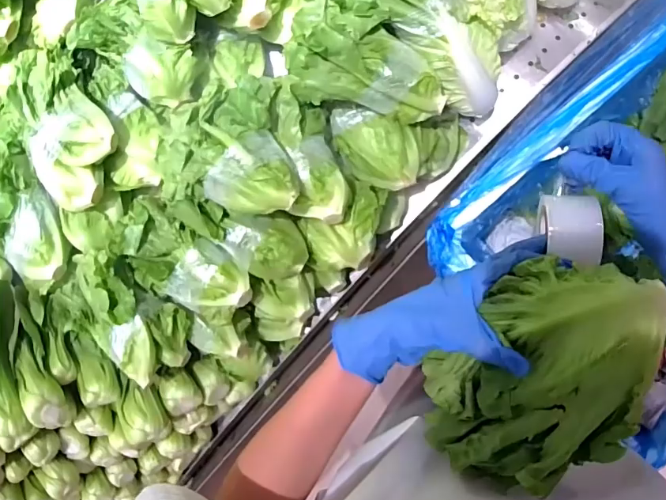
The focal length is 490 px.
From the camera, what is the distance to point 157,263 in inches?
20.67

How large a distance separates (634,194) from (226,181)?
36.6cm

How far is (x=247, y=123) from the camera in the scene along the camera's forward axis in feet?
1.586

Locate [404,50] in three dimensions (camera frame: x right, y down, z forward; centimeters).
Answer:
(6.9, -21.8, 49.8)

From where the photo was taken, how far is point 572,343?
260mm

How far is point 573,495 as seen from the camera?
291 mm

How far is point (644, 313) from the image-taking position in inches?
9.52

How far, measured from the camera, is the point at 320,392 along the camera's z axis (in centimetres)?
35.8

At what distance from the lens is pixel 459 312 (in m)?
0.313

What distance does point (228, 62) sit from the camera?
52.4 cm

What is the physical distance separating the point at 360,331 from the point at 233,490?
17.0cm

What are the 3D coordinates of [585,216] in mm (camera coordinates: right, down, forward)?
(181, -25, 317)

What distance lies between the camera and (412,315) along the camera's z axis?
0.336m

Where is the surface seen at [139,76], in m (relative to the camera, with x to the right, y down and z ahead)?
(-0.224, -0.179, 0.481)
